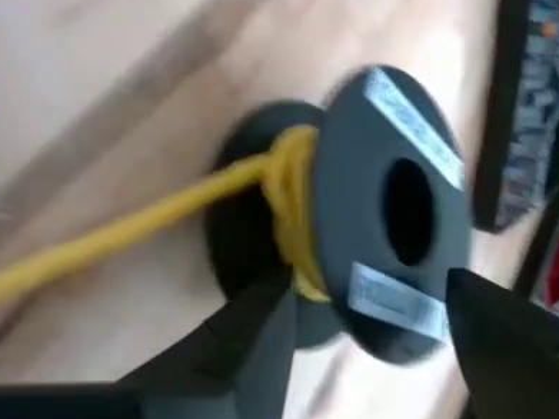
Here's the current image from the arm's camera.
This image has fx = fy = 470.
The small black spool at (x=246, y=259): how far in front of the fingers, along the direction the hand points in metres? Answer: about 0.010 m
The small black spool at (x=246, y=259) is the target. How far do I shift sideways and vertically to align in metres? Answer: left by 0.032 m; up by 0.001 m
